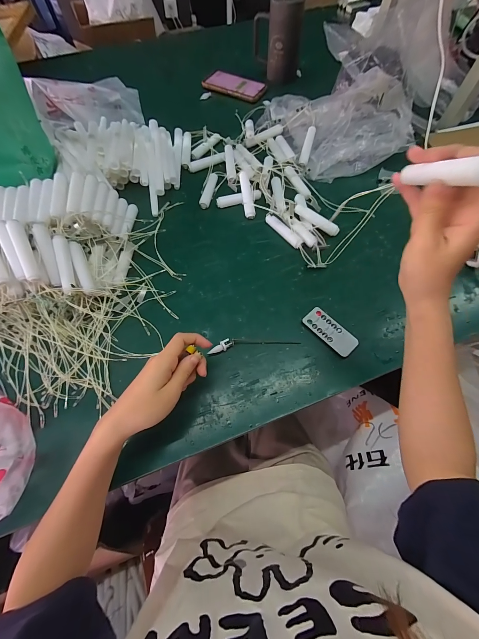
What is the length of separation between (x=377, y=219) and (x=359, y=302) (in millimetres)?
195

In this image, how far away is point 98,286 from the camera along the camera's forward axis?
417 millimetres

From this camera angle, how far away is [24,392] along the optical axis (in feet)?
1.221

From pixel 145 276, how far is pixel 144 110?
67.7 centimetres

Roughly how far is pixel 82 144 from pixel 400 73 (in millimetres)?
666

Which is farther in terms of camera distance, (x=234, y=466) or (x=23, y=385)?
(x=234, y=466)

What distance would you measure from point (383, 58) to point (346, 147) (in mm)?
216

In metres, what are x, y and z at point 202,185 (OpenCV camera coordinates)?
(-0.077, -0.282, 0.555)

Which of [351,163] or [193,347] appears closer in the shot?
[193,347]

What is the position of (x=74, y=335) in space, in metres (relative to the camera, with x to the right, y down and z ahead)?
(-0.250, 0.024, 0.400)

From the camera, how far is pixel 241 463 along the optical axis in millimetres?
589

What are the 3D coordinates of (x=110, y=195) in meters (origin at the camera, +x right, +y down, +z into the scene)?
(-0.236, -0.228, 0.484)

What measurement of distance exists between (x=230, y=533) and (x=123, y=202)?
599mm

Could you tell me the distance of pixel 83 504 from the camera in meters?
0.266

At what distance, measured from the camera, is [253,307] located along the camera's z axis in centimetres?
43.1

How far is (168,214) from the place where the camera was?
0.520m

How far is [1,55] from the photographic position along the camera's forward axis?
39.8 cm

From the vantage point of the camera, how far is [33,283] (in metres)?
0.379

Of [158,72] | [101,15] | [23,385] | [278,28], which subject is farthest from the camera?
[101,15]

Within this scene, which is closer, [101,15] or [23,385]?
[23,385]

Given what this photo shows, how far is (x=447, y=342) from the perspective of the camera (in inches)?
10.32

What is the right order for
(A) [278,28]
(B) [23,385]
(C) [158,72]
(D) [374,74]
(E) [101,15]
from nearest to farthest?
1. (B) [23,385]
2. (D) [374,74]
3. (A) [278,28]
4. (C) [158,72]
5. (E) [101,15]

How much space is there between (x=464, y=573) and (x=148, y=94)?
1.157 m
